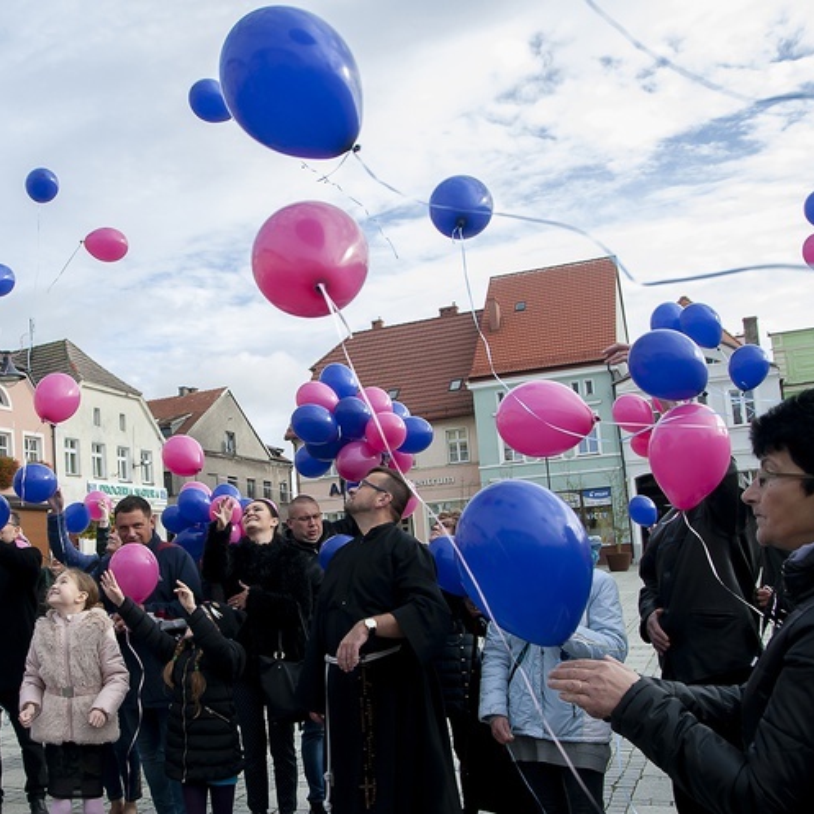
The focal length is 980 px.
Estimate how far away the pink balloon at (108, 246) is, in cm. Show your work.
Endpoints: (82, 245), (129, 245)
True span ~ 35.3 cm
Apparent span = 129 - 82 = 47 px
Distance = focal length * true span / apparent span = 980 * 35.3 / 47 = 736.0 cm
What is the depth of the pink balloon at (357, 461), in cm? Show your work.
Endpoints: (338, 474), (369, 448)
True span ~ 28.0 cm
Apparent span = sqrt((369 - 338)**2 + (474 - 448)**2) = 40 px
Distance = focal length * true span / apparent span = 980 * 28.0 / 40 = 686.0 cm
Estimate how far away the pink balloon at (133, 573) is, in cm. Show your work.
Endpoints: (116, 550), (155, 589)
True span ~ 30.0 cm
Apparent span = sqrt((155 - 116)**2 + (589 - 550)**2) = 55 px
Distance = focal length * true span / apparent span = 980 * 30.0 / 55 = 534.5 cm
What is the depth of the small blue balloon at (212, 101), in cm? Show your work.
Endpoints: (200, 79), (218, 123)
True span ~ 30.7 cm
Apparent span = sqrt((218 - 200)**2 + (123 - 79)**2) = 48 px
Distance = focal length * true span / apparent span = 980 * 30.7 / 48 = 626.8 cm
